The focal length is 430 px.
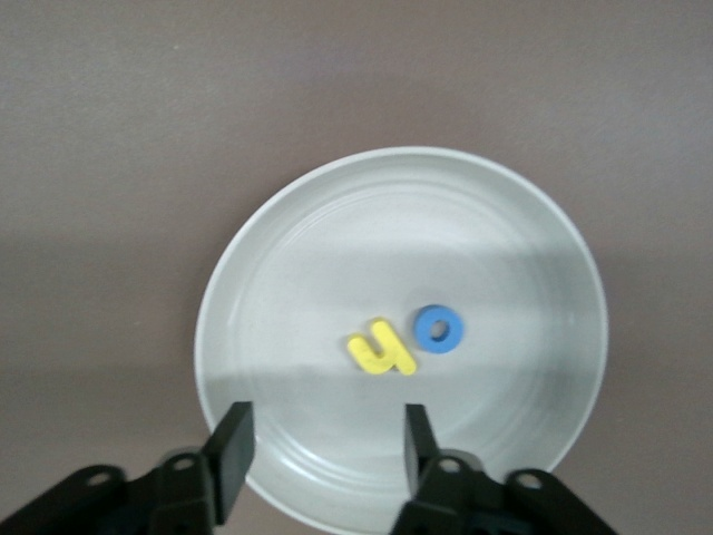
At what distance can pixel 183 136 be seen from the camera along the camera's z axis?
7.95 inches

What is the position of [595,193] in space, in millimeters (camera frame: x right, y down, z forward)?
(123, -39, 223)

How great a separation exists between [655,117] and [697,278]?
3.61 inches

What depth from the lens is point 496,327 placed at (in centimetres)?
22.6

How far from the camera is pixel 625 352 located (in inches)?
9.49

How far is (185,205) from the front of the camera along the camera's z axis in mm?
208

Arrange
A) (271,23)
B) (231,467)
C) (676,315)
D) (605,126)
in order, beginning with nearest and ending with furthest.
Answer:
(231,467) < (271,23) < (605,126) < (676,315)

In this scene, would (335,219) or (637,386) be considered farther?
(637,386)

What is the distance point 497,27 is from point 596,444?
0.235 meters

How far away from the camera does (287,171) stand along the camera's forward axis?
0.209 m

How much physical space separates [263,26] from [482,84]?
0.351 feet

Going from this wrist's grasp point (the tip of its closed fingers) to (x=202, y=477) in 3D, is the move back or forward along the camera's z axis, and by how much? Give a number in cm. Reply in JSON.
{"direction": "back", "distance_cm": 5.4}

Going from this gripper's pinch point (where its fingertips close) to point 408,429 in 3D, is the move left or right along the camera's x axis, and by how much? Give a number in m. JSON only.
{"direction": "right", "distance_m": 0.026}

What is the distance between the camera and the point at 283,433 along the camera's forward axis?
0.742ft

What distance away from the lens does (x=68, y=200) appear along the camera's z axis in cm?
20.3

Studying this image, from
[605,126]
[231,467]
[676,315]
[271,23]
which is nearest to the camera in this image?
[231,467]

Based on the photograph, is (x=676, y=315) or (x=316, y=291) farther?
(x=676, y=315)

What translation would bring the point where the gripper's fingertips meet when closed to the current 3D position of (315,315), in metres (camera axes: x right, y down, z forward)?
(-0.011, -0.036, 0.053)

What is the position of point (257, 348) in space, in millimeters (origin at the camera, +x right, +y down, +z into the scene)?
(-51, 40, 216)

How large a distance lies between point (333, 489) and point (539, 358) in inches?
5.15

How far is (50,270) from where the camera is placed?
0.684 feet

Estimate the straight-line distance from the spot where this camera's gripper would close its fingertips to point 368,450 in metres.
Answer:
0.083

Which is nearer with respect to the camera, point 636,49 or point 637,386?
point 636,49

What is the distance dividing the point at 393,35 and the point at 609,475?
27.4 cm

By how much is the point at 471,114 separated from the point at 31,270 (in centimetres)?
22.8

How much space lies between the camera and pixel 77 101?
0.642 feet

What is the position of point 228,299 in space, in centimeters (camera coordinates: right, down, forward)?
(-6.1, 1.4, 20.0)
